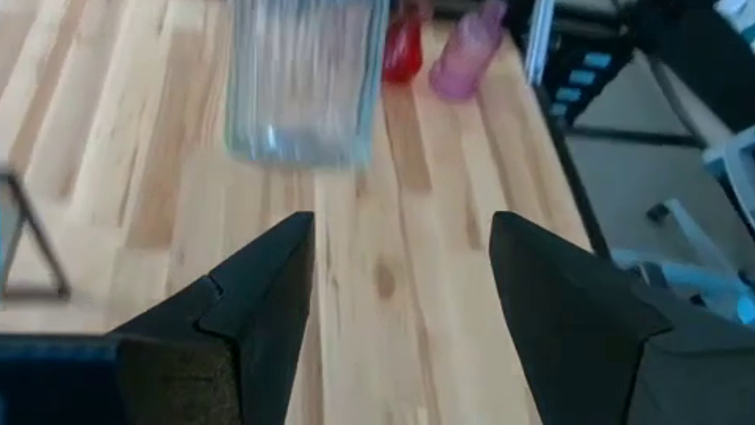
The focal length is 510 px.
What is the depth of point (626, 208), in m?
1.769
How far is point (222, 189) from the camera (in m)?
0.502
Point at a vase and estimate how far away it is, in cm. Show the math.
Pixel: (302, 57)
Opposite edges: (232, 22), (383, 38)
Apparent span = √((383 − 232)² + (38 − 22)²) = 152 px
Real span ≈ 5.7 cm
Distance from the camera = focal length × real span / apparent span = 510 × 5.7 / 152 = 19.1 cm
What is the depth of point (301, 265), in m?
0.089
